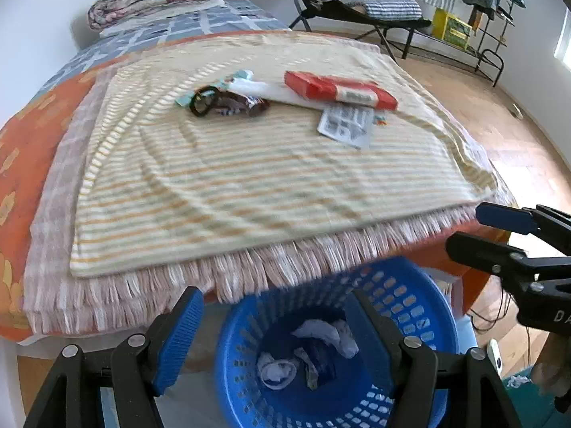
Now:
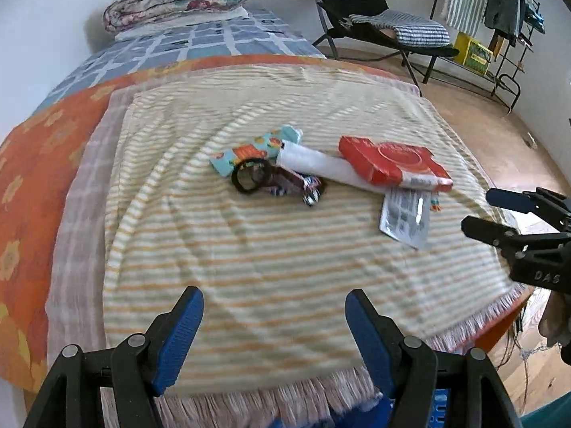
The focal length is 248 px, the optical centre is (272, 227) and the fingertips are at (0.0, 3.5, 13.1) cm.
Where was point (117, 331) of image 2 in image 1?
[85, 224]
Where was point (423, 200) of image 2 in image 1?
[365, 114]
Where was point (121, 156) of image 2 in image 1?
[104, 109]
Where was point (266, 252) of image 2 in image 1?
[213, 150]
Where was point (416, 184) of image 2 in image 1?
[353, 98]
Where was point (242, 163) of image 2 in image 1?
[197, 94]
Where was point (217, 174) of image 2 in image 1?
[179, 107]
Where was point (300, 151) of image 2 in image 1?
[248, 83]
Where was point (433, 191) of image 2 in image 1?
[376, 109]
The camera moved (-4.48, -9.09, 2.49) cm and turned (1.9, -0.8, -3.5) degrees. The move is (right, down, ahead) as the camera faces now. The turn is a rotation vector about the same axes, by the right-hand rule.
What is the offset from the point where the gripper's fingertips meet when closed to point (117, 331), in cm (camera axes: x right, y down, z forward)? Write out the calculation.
Same point in image 1: (85, 224)
Lens distortion: too large to triangulate
Depth ≈ 15.8 cm
Right of the camera ≈ -12.5 cm
Down from the camera ≈ 8.4 cm
From the fingertips = (right, down, depth) - fingertips = (-12.5, 8.4, 15.8) - (0.0, 3.5, 13.1) = (-12.5, 4.9, 2.7) cm
Between the fingers? no
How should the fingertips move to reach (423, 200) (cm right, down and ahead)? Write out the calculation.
Same point in image 1: (365, 114)
Lens distortion: too large to triangulate
Depth ≈ 23.9 cm
Right of the camera ≈ 16.9 cm
Down from the camera ≈ -3.0 cm
From the fingertips = (right, down, depth) - fingertips = (16.9, -3.0, 23.9) - (0.0, 3.5, 13.1) = (16.9, -6.5, 10.8) cm
Between the fingers? no
